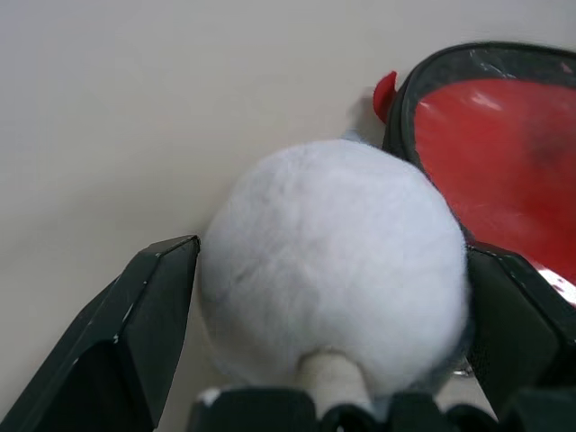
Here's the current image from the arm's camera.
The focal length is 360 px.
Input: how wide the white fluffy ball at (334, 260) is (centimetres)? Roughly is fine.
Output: 6 cm.
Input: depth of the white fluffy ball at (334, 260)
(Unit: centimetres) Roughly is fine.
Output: 7 cm.
